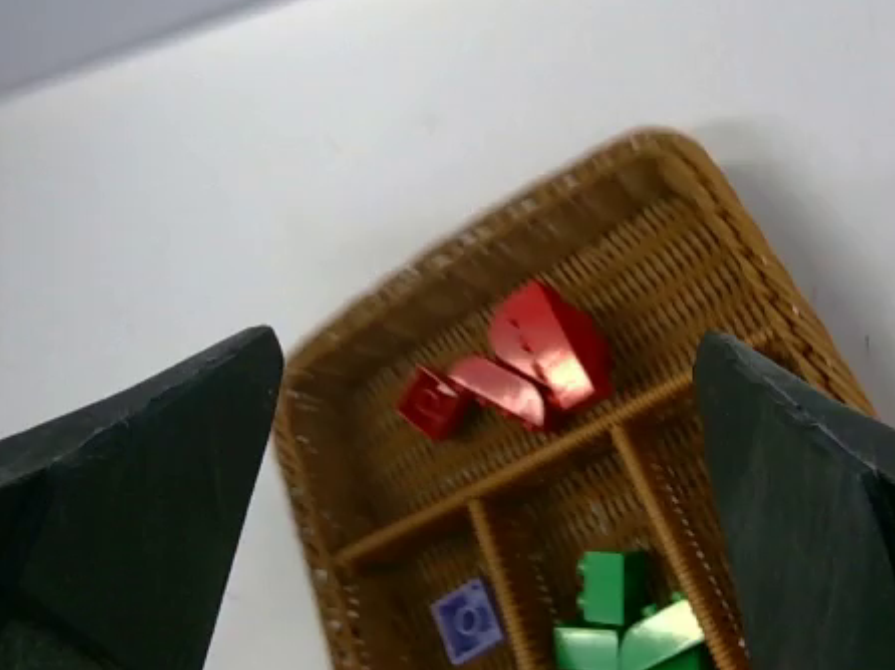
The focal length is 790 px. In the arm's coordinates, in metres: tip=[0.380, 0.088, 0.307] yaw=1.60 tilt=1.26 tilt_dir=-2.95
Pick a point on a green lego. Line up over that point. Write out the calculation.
Green lego: pixel (613, 576)
Where the gripper would land: (767, 462)
Offset right in the image ≈ -0.069 m
Offset up in the image ≈ -0.053 m
Image right, in the arm's axes = (cos(yaw), sin(yaw)) = (cos(1.60), sin(1.60)) = (-0.029, 1.000)
Image up, in the arm's axes = (-sin(yaw), cos(yaw)) = (-1.000, -0.029)
Move = offset right × image right + offset up × image up = -0.069 × (-0.029, 1.000) + (-0.053) × (-1.000, -0.029) = (0.055, -0.067) m
New position = tip + move = (0.380, 0.088) + (0.055, -0.067) = (0.435, 0.021) m
Length of the move = √(0.055² + (-0.067)²) = 0.087 m
Lined up to begin with (within 0.02 m)? 0.087 ≥ 0.02, so no
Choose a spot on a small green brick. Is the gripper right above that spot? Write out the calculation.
Small green brick: pixel (586, 650)
Where the gripper would land: (767, 462)
Offset right in the image ≈ -0.083 m
Offset up in the image ≈ -0.086 m
Image right, in the arm's axes = (cos(yaw), sin(yaw)) = (cos(1.60), sin(1.60)) = (-0.029, 1.000)
Image up, in the arm's axes = (-sin(yaw), cos(yaw)) = (-1.000, -0.029)
Move = offset right × image right + offset up × image up = -0.083 × (-0.029, 1.000) + (-0.086) × (-1.000, -0.029) = (0.088, -0.081) m
New position = tip + move = (0.380, 0.088) + (0.088, -0.081) = (0.468, 0.007) m
Length of the move = √(0.088² + (-0.081)²) = 0.120 m
Lined up (within 0.02 m)? 0.120 ≥ 0.02, so no
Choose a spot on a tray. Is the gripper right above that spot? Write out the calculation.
Tray: pixel (641, 233)
Where the gripper would land: (767, 462)
Offset right in the image ≈ -0.052 m
Offset up in the image ≈ 0.126 m
Image right, in the arm's axes = (cos(yaw), sin(yaw)) = (cos(1.60), sin(1.60)) = (-0.029, 1.000)
Image up, in the arm's axes = (-sin(yaw), cos(yaw)) = (-1.000, -0.029)
Move = offset right × image right + offset up × image up = -0.052 × (-0.029, 1.000) + 0.126 × (-1.000, -0.029) = (-0.124, -0.056) m
New position = tip + move = (0.380, 0.088) + (-0.124, -0.056) = (0.256, 0.032) m
Length of the move = √((-0.124)² + (-0.056)²) = 0.136 m
Lined up (within 0.02 m)? 0.136 ≥ 0.02, so no
